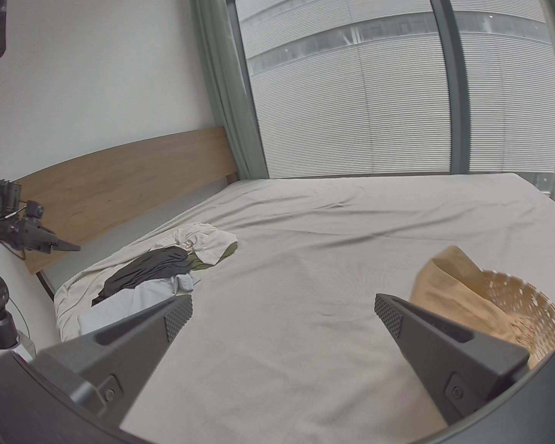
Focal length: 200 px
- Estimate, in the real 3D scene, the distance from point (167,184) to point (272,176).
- 813 millimetres
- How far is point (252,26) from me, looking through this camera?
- 1077 millimetres
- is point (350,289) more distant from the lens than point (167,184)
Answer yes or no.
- no
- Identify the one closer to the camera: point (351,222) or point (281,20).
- point (351,222)
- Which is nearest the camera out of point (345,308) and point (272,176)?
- point (345,308)
